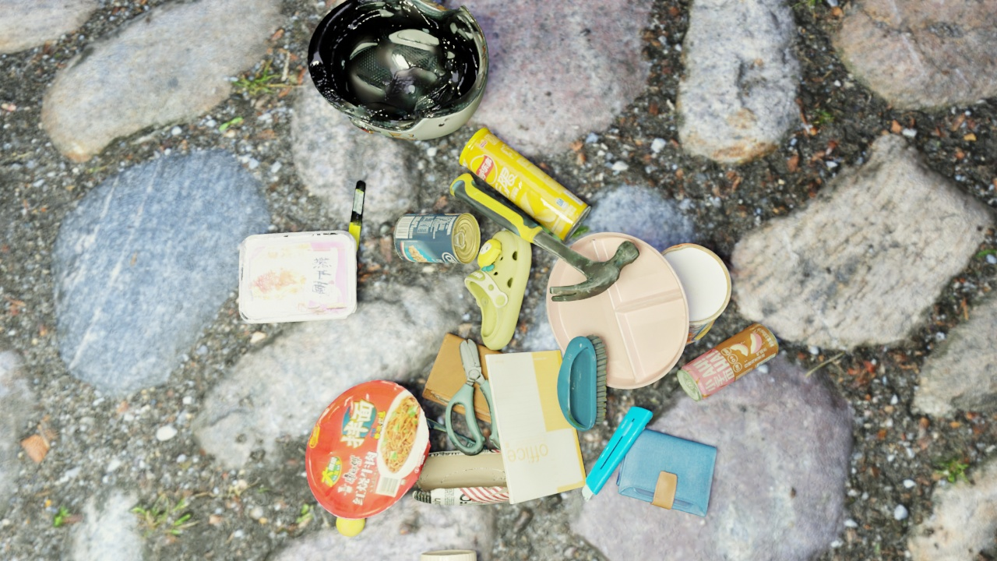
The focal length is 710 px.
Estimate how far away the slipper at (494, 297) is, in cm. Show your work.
Opposite edges: (512, 232), (484, 345)
Physical span parallel to the image plane ≈ 17.4 cm
Span in pixels = √((512 - 484)² + (345 - 232)²) = 116 px
Distance from the camera = focal length · physical span / span in pixels = 710 · 17.4 / 116 = 106.5 cm
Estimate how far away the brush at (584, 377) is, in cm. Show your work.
Opposite edges: (583, 336), (581, 431)
Physical span parallel to the image plane ≈ 13.7 cm
Span in pixels = √((583 - 581)² + (431 - 336)²) = 95 px
Distance from the camera = focal length · physical span / span in pixels = 710 · 13.7 / 95 = 102.4 cm
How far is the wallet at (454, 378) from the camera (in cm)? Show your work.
Opposite edges: (422, 393), (490, 419)
Physical span parallel to the image plane ≈ 11.0 cm
Span in pixels = √((490 - 422)² + (419 - 393)²) = 73 px
Distance from the camera = focal length · physical span / span in pixels = 710 · 11.0 / 73 = 107.0 cm
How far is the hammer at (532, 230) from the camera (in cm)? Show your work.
Opposite edges: (450, 184), (633, 261)
Physical span parallel to the image plane ≈ 28.8 cm
Span in pixels = √((633 - 450)² + (261 - 184)²) = 199 px
Distance from the camera = focal length · physical span / span in pixels = 710 · 28.8 / 199 = 102.8 cm
